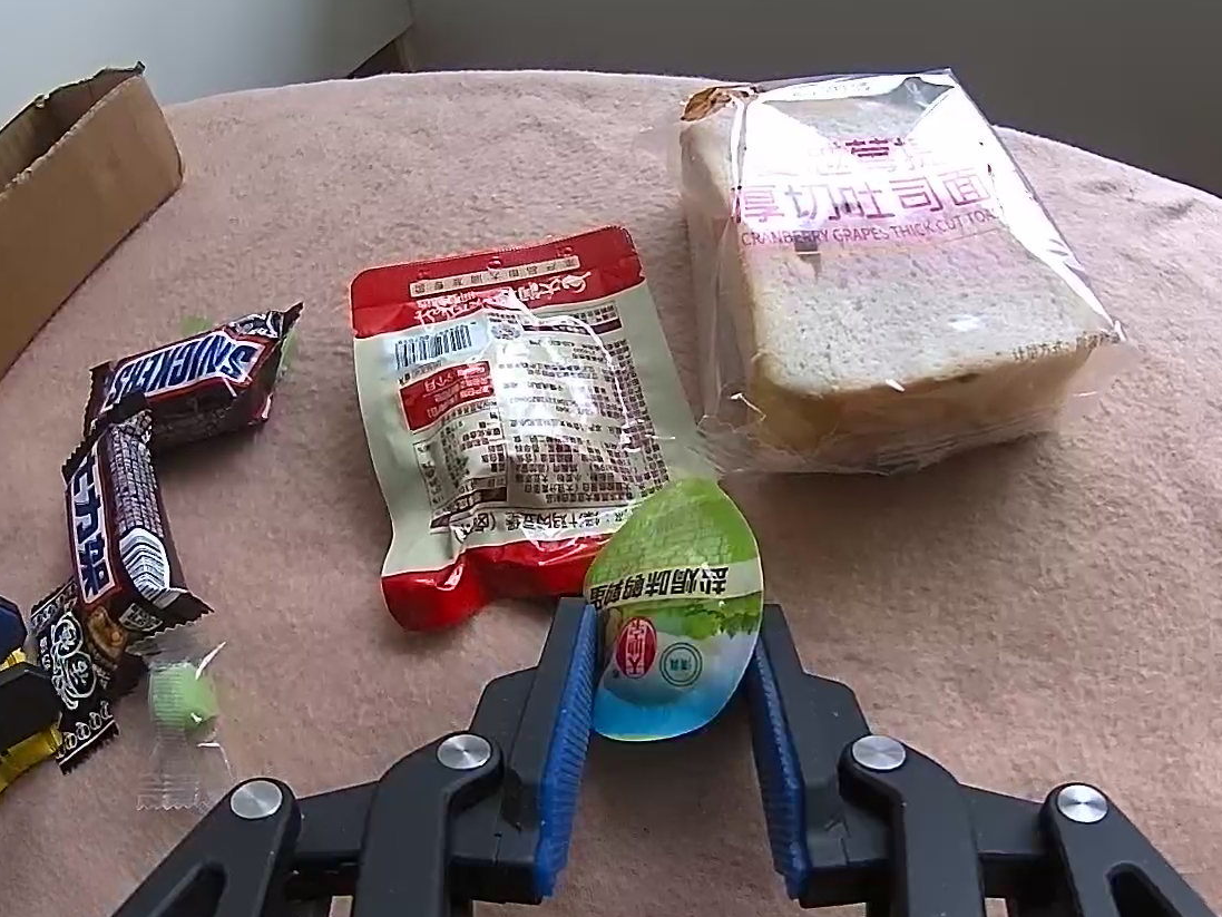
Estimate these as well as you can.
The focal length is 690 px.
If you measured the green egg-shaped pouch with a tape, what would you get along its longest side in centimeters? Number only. 4.5
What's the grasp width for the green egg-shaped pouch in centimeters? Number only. 2.8
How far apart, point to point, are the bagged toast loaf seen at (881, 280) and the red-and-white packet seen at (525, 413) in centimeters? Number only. 8.2
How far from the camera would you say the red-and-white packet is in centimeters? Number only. 14.7
